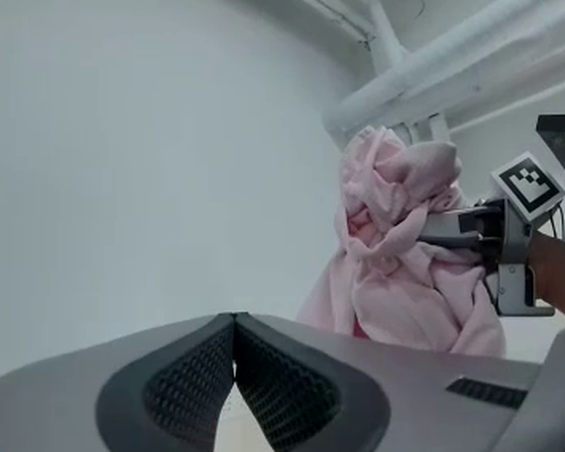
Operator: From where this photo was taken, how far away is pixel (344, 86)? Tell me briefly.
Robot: Seen from the camera, pixel (344, 86) lies at a depth of 1.547 m.
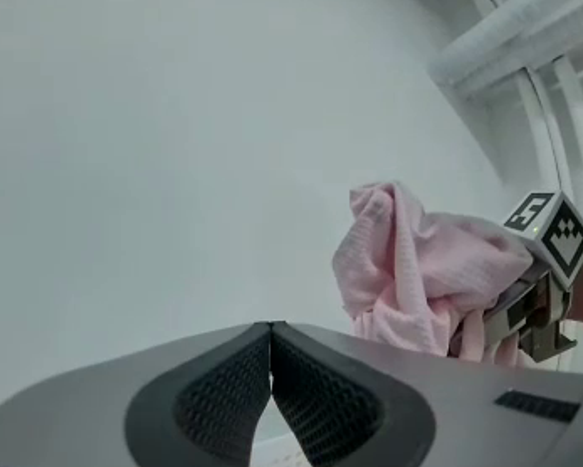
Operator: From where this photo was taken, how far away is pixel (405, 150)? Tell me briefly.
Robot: Seen from the camera, pixel (405, 150) lies at a depth of 0.849 m.
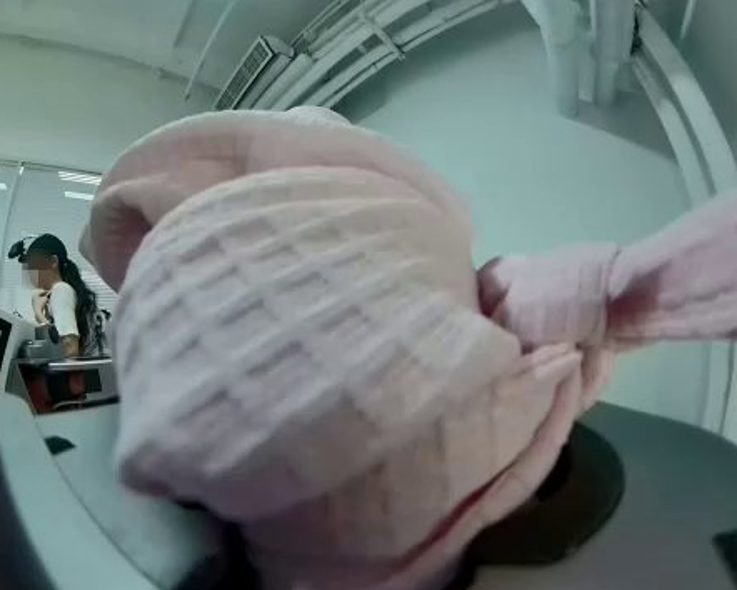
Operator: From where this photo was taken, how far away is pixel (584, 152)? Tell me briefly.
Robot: Seen from the camera, pixel (584, 152) lies at a depth of 0.840 m.
